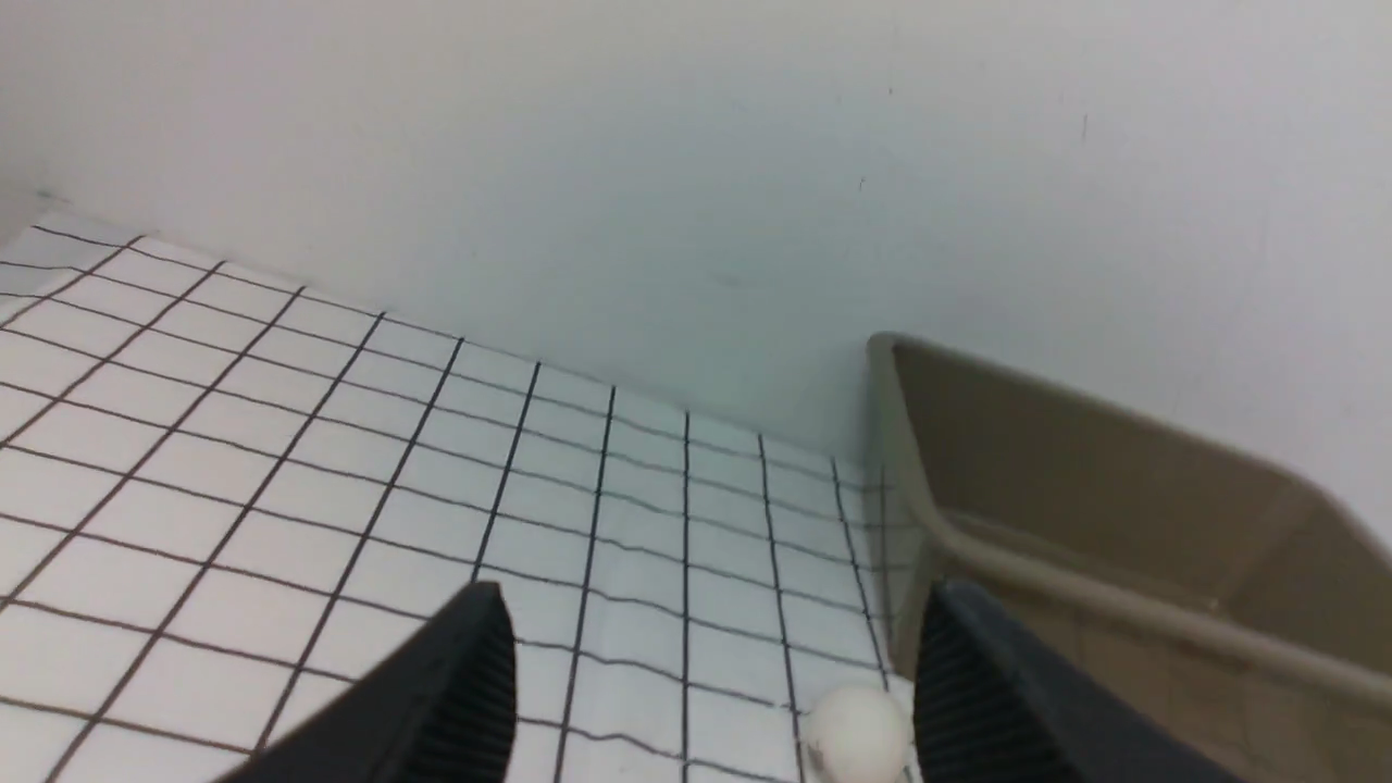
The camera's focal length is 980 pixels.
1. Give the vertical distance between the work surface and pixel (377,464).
0.0 cm
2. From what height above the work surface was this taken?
27.7 cm
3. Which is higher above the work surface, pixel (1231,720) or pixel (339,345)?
pixel (1231,720)
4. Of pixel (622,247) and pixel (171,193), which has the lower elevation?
pixel (171,193)
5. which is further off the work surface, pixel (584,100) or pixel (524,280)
pixel (584,100)
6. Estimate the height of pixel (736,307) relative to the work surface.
7.3 cm
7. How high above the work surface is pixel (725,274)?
9.0 cm
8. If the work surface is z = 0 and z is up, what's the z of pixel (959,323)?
10.9 cm
